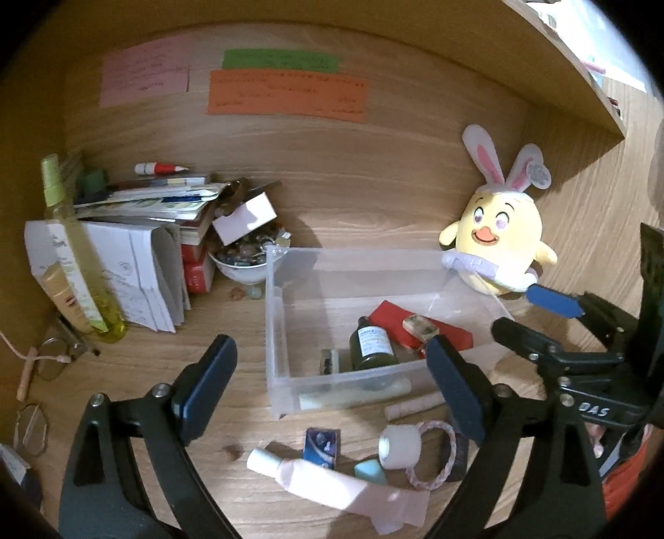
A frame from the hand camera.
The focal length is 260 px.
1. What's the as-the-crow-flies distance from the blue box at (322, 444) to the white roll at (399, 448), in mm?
65 millimeters
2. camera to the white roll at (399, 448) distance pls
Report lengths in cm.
Roughly 15.5 centimeters from the viewpoint.
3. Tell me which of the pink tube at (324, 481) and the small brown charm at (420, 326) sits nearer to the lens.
Looks like the pink tube.
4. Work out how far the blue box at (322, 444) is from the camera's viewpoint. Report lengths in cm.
Approximately 17.7 centimeters.
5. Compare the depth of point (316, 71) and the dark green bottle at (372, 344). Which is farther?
Point (316, 71) is more distant.
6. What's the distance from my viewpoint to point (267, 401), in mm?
Depth: 209 millimeters.
